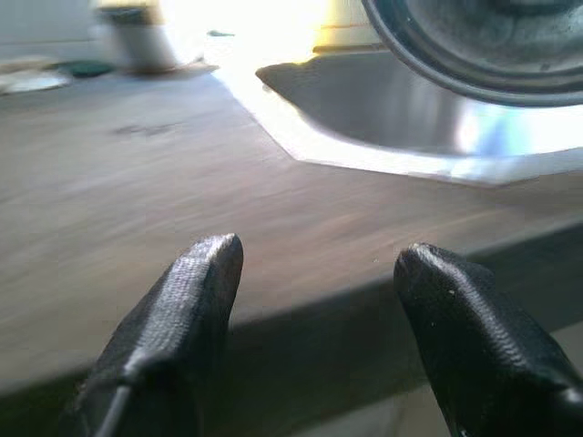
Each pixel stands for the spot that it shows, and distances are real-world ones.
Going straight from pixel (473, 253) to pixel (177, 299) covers 10.0 centimeters.
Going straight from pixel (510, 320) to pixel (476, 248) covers 6.8 centimeters.
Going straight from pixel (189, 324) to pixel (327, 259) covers 6.8 centimeters.
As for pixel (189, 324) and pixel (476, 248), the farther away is pixel (476, 248).
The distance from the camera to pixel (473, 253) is 12.5 centimeters.
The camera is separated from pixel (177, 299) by 6.7 centimeters.
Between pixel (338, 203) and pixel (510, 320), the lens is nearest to pixel (510, 320).
